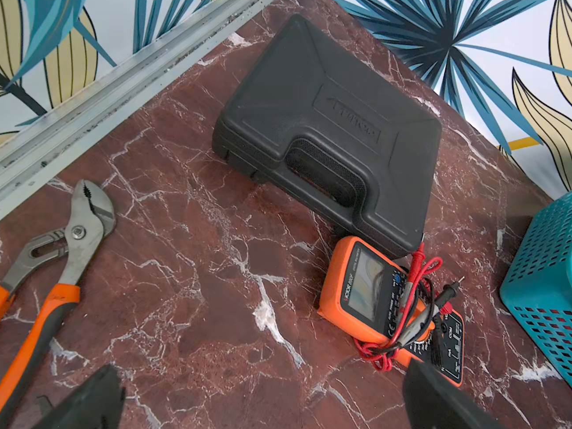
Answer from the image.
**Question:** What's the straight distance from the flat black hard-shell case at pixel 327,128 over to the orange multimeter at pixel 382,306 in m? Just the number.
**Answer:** 0.171

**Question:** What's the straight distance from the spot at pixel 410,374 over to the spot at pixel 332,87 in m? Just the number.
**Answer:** 0.291

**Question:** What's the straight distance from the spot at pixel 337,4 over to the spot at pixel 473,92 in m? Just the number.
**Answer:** 0.269

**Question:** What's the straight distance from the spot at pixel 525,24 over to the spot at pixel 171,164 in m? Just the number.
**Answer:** 0.513

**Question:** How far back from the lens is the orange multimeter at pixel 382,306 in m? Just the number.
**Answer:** 0.289

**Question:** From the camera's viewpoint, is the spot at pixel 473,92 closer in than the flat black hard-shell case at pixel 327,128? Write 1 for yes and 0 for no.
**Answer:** 0

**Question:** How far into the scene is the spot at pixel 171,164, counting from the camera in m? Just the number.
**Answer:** 0.293

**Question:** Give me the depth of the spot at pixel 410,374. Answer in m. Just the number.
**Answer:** 0.096

